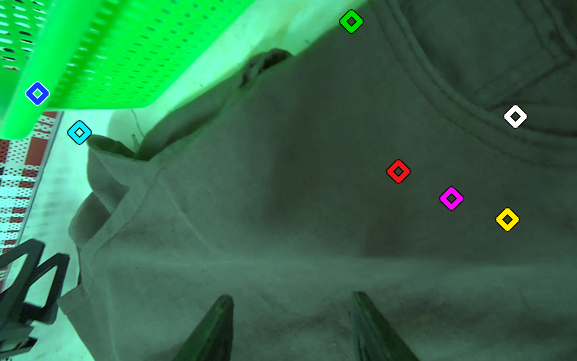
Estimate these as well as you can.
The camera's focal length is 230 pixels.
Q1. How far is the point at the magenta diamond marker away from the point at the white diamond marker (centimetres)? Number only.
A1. 4.3

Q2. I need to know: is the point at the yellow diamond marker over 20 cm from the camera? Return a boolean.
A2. false

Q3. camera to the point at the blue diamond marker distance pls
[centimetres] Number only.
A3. 12.9

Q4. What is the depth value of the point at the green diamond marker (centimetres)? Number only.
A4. 13.1

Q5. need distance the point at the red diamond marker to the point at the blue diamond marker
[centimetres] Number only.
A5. 20.4

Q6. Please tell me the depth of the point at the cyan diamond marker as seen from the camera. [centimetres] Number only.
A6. 30.6

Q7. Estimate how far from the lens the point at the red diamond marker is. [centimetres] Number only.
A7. 12.5

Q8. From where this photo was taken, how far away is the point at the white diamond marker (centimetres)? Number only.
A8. 10.6

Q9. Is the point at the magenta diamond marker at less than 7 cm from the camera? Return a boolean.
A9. false

